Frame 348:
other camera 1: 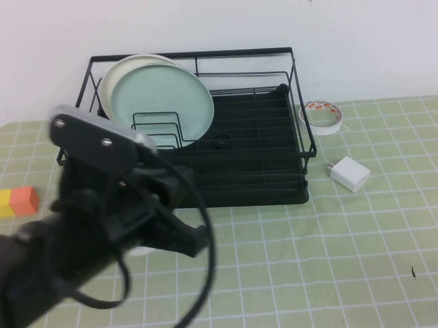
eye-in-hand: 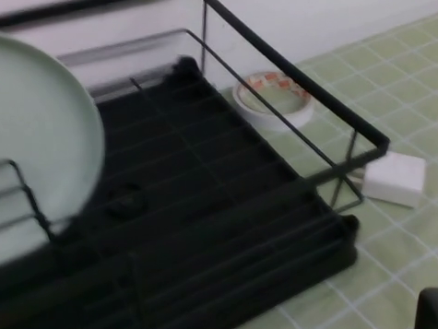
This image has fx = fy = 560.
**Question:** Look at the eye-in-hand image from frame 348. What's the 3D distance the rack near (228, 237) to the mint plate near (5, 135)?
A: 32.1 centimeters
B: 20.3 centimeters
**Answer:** B

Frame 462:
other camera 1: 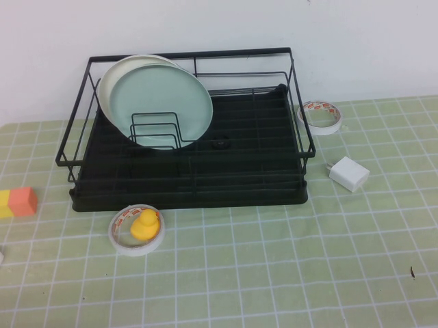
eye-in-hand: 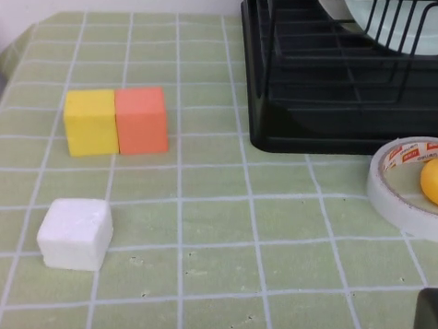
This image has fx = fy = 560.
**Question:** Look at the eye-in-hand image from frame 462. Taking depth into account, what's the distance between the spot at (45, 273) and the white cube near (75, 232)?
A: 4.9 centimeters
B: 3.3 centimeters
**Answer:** B

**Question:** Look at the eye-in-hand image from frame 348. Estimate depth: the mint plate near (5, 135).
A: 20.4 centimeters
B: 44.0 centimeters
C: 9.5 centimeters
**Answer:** B

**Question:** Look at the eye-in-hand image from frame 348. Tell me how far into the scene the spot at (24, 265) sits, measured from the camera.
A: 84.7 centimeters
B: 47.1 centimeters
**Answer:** B

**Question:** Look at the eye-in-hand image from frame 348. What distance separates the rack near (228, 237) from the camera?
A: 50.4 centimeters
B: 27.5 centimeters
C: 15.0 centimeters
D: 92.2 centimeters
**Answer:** A

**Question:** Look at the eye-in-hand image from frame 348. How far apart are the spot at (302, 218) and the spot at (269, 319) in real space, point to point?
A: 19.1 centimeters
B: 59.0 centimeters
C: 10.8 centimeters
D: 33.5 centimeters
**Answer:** C

